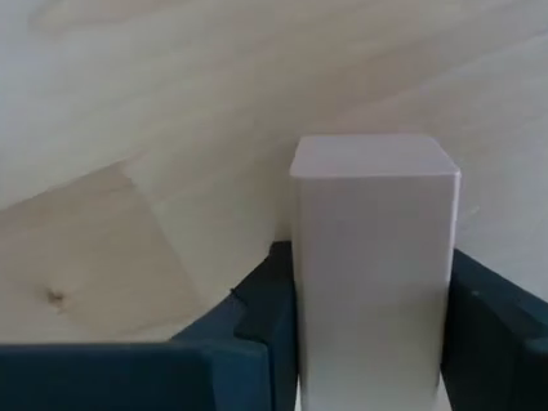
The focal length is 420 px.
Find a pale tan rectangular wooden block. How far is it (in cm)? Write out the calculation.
Position in the image: (377, 181)
Edges: (297, 274), (449, 274)
Apparent size = 449 - 297 = 152 px
Actual size ≈ 2.9 cm
Depth = focal length * actual size / apparent size = 420 * 2.9 / 152 = 8.0 cm
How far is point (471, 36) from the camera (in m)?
0.084
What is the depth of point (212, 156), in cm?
10.0
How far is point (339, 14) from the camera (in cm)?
8.5
